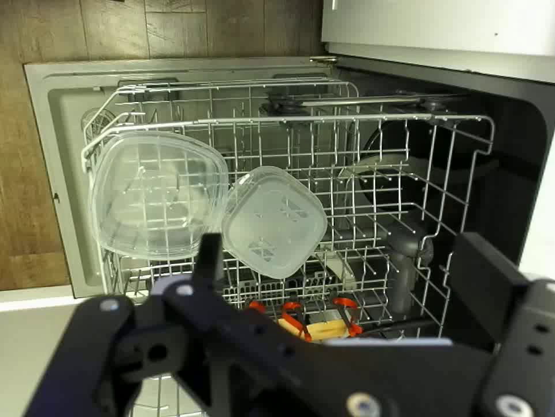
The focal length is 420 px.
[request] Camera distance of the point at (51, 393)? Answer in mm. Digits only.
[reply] 78
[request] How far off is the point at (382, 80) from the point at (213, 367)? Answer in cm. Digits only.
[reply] 89.1
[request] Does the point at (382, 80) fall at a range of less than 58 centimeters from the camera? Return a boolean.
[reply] False
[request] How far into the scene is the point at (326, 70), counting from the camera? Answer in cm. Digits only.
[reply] 104.5
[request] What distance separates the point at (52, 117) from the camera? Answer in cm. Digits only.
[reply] 92.0
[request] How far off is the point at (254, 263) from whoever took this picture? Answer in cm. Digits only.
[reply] 65.6
